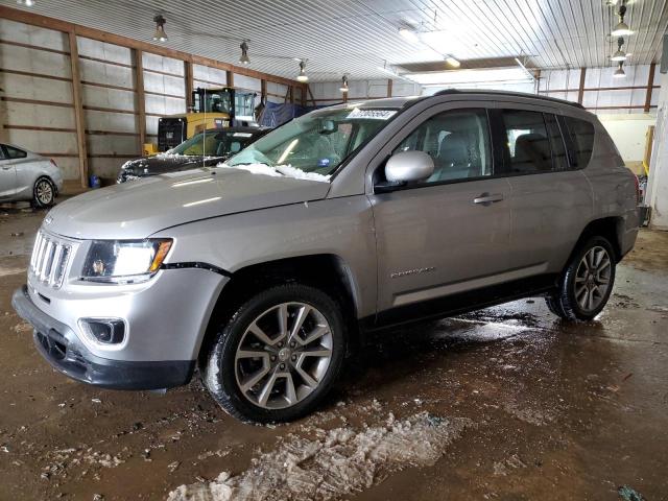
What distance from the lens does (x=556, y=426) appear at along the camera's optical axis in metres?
2.50

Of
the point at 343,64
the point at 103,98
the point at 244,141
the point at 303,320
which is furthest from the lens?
the point at 343,64

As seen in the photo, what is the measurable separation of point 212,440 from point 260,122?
55.6 ft

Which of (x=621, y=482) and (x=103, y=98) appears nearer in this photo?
(x=621, y=482)

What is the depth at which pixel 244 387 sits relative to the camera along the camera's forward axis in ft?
7.66

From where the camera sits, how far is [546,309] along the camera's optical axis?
4531mm

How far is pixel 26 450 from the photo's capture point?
2.26 m

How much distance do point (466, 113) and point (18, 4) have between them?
46.8ft

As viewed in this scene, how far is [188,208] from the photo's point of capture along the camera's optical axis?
215cm

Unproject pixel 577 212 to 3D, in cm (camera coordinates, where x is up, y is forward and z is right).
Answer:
(27, 358, 175)

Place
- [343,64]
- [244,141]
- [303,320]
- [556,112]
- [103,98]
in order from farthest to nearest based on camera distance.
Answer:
[343,64] > [103,98] > [244,141] > [556,112] > [303,320]

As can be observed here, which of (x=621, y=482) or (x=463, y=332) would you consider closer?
(x=621, y=482)

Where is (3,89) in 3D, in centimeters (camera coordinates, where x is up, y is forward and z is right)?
(428, 1321, -876)

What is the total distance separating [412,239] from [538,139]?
1.45 m

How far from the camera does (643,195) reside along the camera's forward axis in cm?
1051

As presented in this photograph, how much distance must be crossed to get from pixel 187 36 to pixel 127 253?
50.7ft

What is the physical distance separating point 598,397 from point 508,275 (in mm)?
877

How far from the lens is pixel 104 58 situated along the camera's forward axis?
15805 mm

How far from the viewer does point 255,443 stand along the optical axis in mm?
2324

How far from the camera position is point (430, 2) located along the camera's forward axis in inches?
448

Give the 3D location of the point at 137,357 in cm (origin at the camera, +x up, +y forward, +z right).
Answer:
(-44, 206, -81)

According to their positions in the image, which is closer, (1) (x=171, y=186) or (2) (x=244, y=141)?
(1) (x=171, y=186)

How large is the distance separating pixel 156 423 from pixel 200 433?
0.89 feet
